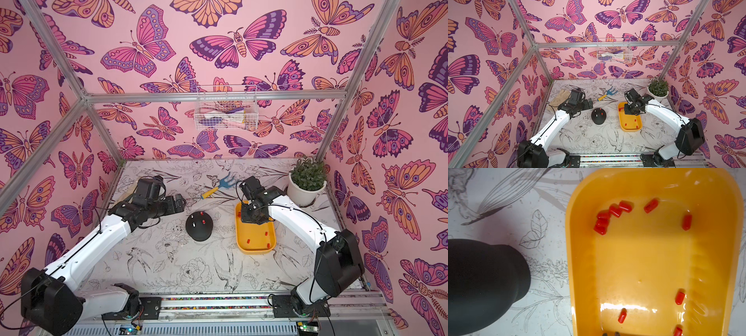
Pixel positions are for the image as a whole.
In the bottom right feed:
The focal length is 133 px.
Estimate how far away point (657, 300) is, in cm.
20.5
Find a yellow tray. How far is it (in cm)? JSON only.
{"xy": [571, 272], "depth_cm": 14.7}
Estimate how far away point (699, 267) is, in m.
0.176
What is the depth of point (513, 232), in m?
0.226
